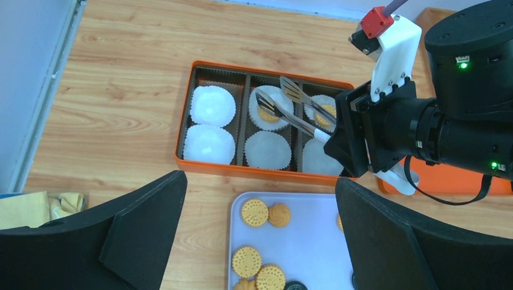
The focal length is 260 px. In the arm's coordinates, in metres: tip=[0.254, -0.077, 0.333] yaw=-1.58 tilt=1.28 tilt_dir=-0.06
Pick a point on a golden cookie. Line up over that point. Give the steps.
Golden cookie: pixel (246, 259)
Spot straight below the gripper: (231, 231)
Offset right in the picture ≈ 0.026 m
Offset up in the picture ≈ -0.043 m
Picture right, in the arm's axes = (cos(yaw), sin(yaw)) = (cos(-1.58), sin(-1.58)) = (-0.009, -1.000)
Picture up, in the arm's axes = (-sin(yaw), cos(yaw)) = (1.000, -0.009)
Move = offset right × picture right + offset up × picture up = 0.026 × (-0.009, -1.000) + (-0.043) × (1.000, -0.009) = (-0.043, -0.026) m
Goal = tip + move = (0.254, -0.077) + (-0.043, -0.026) = (0.211, -0.103) m
Length of the move = √((-0.043)² + (-0.026)²) = 0.050 m
Lined up before moving (within 0.02 m)? 0.050 ≥ 0.02, so no
